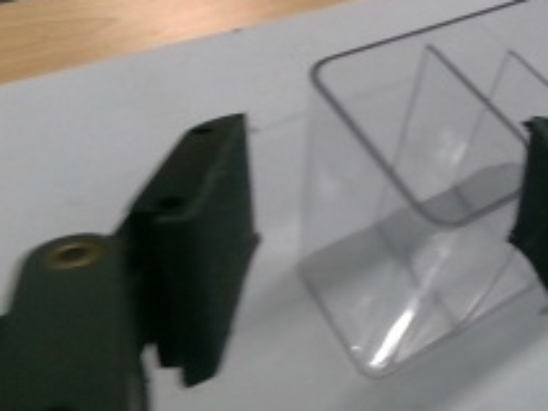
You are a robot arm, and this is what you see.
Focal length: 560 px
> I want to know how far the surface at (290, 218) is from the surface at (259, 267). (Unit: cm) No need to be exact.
3 cm
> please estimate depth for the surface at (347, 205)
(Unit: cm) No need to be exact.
16 cm
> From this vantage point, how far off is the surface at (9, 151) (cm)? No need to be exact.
26 cm
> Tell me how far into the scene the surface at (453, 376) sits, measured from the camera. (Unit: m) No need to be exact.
0.20 m
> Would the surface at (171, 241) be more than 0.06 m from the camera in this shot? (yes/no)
yes
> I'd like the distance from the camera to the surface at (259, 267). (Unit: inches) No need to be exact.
9 in
